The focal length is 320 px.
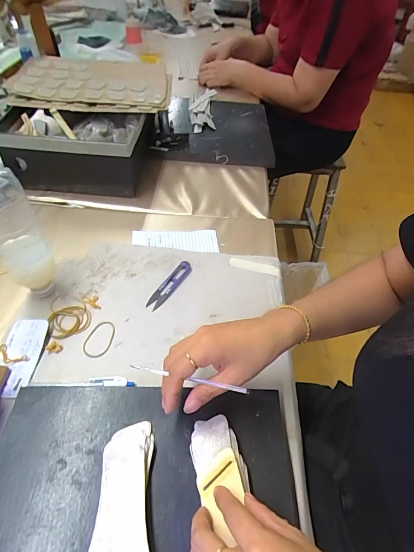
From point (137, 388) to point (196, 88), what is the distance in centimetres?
104.8

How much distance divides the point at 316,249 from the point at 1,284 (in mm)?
1294

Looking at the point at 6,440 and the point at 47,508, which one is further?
the point at 6,440

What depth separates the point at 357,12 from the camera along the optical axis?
839 millimetres

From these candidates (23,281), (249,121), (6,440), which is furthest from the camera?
(249,121)

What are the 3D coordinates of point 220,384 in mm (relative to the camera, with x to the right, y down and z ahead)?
(13, 105, 313)

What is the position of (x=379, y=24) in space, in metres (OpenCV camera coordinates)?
(0.470, -0.683, 0.879)

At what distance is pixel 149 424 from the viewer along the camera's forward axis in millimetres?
355

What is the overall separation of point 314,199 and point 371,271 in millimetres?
1339

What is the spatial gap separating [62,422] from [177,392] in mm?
146

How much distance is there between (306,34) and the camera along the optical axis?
88.7 centimetres

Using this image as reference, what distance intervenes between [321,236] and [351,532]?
1.249 meters

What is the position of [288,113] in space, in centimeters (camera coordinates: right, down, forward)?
(23.5, -46.9, 93.3)

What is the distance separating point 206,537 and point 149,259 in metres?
0.392

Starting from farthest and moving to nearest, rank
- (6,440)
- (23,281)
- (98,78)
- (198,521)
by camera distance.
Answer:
(98,78) > (23,281) > (6,440) > (198,521)

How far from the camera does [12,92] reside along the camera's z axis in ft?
2.038

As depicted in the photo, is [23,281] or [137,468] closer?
[137,468]

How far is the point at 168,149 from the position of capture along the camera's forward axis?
0.747 meters

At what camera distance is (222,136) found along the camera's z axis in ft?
2.606

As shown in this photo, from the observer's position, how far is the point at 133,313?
1.559 feet

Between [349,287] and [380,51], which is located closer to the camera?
[349,287]

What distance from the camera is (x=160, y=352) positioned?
0.439 meters

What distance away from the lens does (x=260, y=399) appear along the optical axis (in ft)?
1.252
